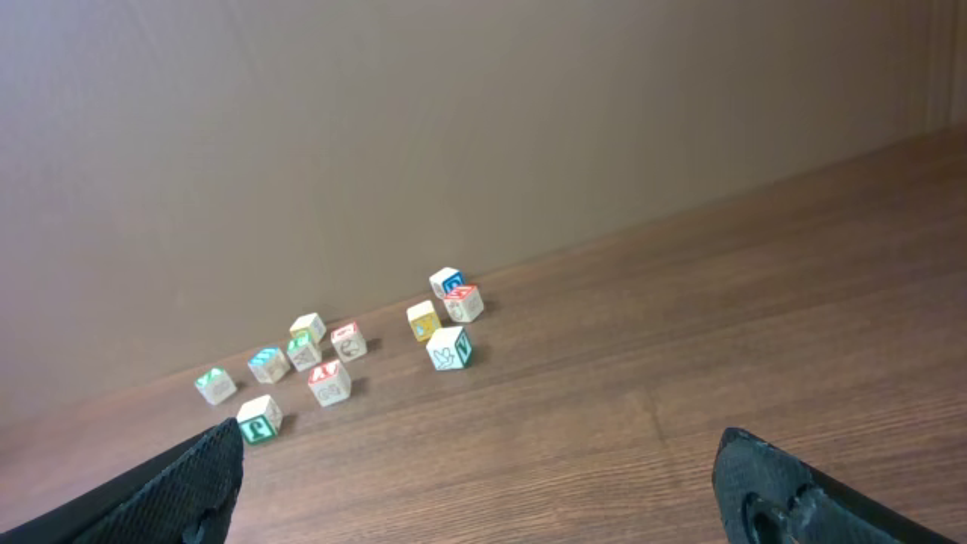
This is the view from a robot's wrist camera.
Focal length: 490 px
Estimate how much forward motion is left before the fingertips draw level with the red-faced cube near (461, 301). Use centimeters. 39.9cm
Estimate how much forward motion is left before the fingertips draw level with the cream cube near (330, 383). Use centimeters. 31.9cm
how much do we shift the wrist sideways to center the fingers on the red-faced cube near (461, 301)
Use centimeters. 2.2cm to the left
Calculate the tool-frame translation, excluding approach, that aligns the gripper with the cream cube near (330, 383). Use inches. 5.9in to the left and 9.0in down
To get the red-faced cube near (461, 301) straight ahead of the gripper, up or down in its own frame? down
